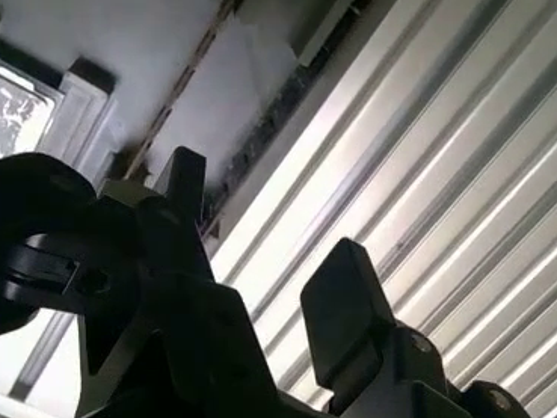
Q: Check whether the distance from the camera to point (328, 264) is below 20 cm. Return a boolean.
A: True
Q: What's farther from the viewpoint: point (162, 209) or point (482, 116)?
A: point (482, 116)
Q: Compared with point (461, 267), is point (95, 231) closer to the camera? Return a boolean.
A: True
Q: What's the depth to point (139, 178) (centimeters)? Just the number.
A: 24.5
Q: From the camera, how far is point (381, 174) (centimeters)? Just the number.
A: 26.2
